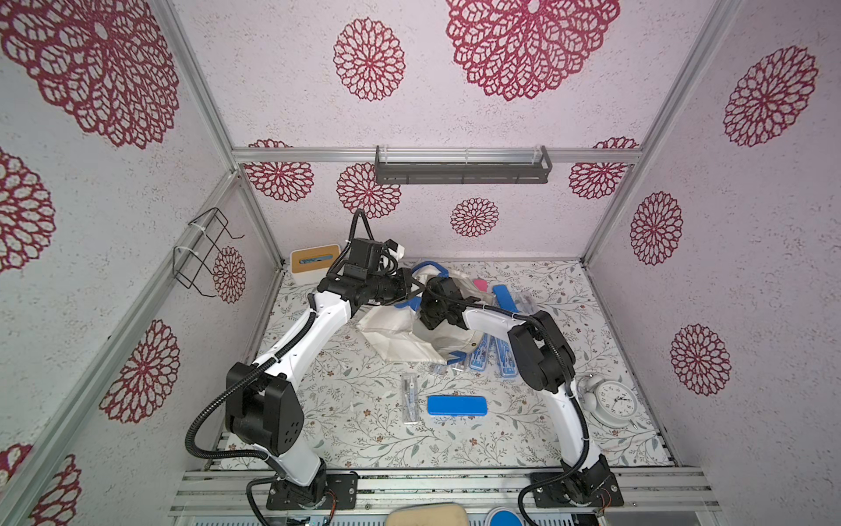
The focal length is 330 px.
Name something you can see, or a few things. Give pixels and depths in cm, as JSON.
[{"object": "white alarm clock", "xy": [618, 408], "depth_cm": 84.3}]
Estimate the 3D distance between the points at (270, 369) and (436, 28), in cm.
79.4
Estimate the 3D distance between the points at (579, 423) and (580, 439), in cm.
3.3
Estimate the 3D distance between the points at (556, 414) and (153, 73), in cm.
108.9
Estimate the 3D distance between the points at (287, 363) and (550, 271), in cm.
102.3
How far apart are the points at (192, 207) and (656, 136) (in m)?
1.236
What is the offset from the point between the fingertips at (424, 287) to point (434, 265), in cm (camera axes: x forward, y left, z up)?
4.9, -2.9, 5.8
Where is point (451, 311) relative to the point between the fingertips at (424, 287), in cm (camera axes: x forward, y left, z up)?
1.1, -6.9, -6.0
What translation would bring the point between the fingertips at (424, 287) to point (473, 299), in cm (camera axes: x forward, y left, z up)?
0.2, -12.4, -3.0
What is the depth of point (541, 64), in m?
0.788
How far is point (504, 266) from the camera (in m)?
1.226
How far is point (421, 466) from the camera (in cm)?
79.9
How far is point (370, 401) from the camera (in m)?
0.902
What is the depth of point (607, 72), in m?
0.806
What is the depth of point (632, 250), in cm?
103.3
